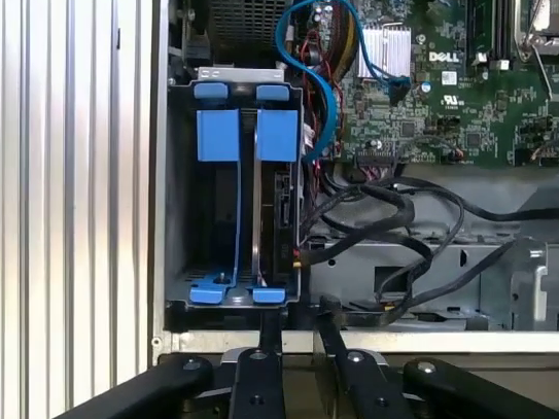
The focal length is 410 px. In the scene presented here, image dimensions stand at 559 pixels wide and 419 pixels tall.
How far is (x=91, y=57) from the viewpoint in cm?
35.3

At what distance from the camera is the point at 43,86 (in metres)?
0.349

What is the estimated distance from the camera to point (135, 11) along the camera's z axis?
0.357 metres

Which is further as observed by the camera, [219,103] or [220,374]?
[219,103]

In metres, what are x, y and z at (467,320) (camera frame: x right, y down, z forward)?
(0.113, 0.067, 0.248)

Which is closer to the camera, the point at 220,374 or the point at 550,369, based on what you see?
the point at 220,374

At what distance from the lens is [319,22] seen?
333mm

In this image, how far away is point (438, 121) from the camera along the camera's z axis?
353mm

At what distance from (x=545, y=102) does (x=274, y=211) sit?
11.62 inches

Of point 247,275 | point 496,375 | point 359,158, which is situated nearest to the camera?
point 496,375

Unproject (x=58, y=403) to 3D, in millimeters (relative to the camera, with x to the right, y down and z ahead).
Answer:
(-196, 172, 352)

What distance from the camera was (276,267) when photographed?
21.5 centimetres

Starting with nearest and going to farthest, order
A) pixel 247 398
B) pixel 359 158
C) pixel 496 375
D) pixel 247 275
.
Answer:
pixel 247 398 → pixel 496 375 → pixel 247 275 → pixel 359 158

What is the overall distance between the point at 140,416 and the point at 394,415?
0.053 m

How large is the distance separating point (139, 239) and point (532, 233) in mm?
317

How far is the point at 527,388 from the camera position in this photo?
0.207 m

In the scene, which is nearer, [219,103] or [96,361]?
[219,103]

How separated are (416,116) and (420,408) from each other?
298mm

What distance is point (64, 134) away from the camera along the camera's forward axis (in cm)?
35.1

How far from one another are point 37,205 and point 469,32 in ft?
1.325

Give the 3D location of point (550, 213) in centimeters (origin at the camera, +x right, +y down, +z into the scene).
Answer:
(18.8, 0.3, 28.8)

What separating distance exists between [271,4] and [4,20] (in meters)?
0.262

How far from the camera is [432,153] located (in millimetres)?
356
